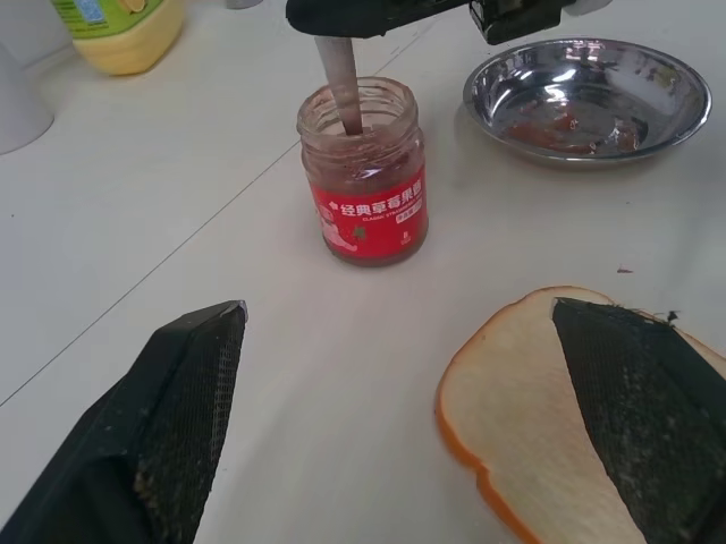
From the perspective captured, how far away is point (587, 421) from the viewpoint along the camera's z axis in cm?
8.8

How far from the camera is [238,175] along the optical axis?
1.052ft

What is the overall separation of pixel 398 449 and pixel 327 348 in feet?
0.20

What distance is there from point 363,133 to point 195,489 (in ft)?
0.53

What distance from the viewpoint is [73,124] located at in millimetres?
402

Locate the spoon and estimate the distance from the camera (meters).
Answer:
(339,86), 0.197 meters

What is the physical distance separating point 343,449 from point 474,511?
57 millimetres

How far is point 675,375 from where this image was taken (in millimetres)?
64

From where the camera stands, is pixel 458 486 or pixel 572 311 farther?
pixel 458 486

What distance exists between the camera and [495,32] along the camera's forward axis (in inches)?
8.21

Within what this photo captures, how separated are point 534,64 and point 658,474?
32.7cm

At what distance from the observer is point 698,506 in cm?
6.0

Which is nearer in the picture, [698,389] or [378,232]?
[698,389]

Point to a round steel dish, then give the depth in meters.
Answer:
(669,132), 0.269 meters

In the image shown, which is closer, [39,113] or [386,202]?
[386,202]

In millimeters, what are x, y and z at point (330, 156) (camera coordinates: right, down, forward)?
(-14, -51, 195)

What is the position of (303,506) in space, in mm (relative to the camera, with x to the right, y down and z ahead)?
(-24, 92, 175)

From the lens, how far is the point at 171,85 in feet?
1.39

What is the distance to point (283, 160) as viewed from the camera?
1.065 feet
